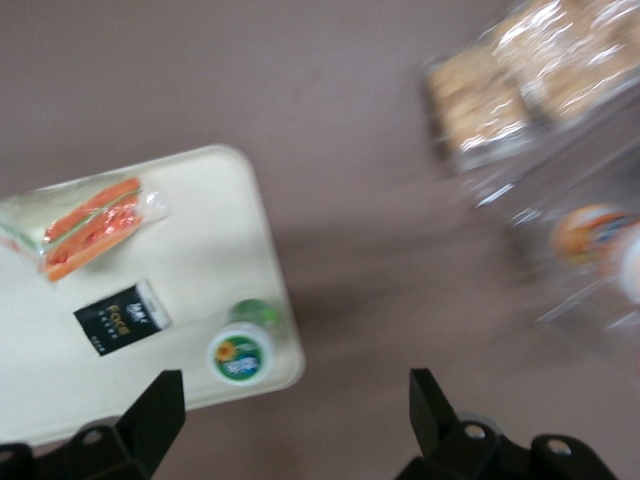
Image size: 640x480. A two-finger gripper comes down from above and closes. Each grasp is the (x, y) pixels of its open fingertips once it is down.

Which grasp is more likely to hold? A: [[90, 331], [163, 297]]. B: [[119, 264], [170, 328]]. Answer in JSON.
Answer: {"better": "A", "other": "blocked"}

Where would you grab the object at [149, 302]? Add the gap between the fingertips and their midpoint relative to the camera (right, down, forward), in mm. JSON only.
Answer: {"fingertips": [[108, 286], [143, 341]], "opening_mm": 69, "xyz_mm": [-209, 78, 404]}

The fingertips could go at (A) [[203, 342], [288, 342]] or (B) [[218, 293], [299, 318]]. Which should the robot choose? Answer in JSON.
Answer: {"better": "A", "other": "slips"}

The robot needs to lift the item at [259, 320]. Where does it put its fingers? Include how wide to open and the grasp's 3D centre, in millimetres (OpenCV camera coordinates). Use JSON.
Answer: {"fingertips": [[206, 328], [284, 355]], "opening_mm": 77, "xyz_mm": [-74, 96, 362]}

